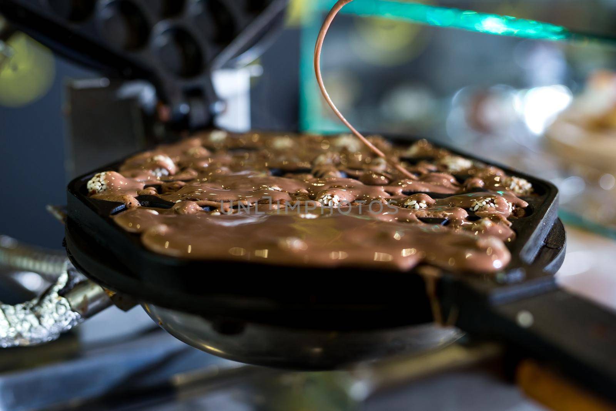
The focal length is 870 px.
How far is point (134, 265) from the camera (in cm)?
29.5
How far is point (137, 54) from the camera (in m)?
0.48
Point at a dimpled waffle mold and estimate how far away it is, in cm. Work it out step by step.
Position in the image: (365, 171)
Edge pixels: (72, 182), (553, 201)
Size in the image = sqrt((553 - 72)**2 + (201 - 182)**2) = 481 px
True size ~ 20.0 cm
Distance = focal length * true size / size in the image = 870 * 20.0 / 481 = 36.2 cm
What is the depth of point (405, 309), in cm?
28.0
